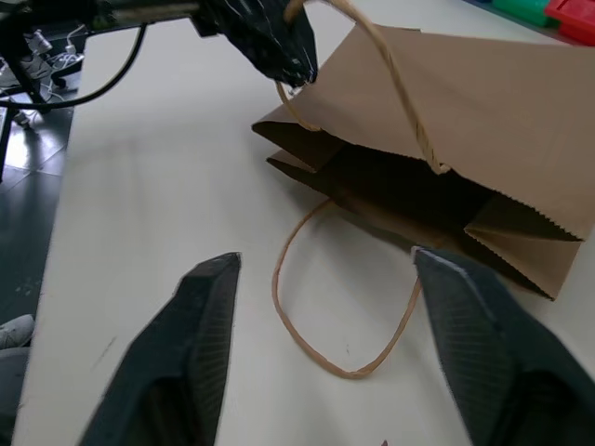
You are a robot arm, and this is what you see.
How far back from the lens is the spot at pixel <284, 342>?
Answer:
Depth: 20.1 centimetres.
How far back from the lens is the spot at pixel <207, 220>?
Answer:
Depth: 27.1 centimetres.
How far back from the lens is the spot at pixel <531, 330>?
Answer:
Depth: 6.3 centimetres.
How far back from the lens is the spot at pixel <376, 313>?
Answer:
Depth: 20.9 centimetres.
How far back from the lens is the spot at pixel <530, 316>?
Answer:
Depth: 6.6 centimetres.
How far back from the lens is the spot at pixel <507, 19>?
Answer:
Depth: 53.3 centimetres.
